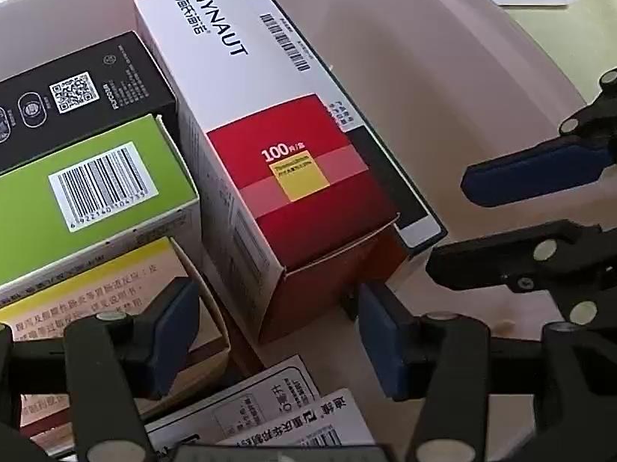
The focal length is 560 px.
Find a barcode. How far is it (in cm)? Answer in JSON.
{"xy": [114, 181], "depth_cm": 17.9}
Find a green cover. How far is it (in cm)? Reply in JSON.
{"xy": [5, 228], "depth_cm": 16.5}
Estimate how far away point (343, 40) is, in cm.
30.7
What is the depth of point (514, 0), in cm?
43.1
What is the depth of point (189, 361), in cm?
15.8
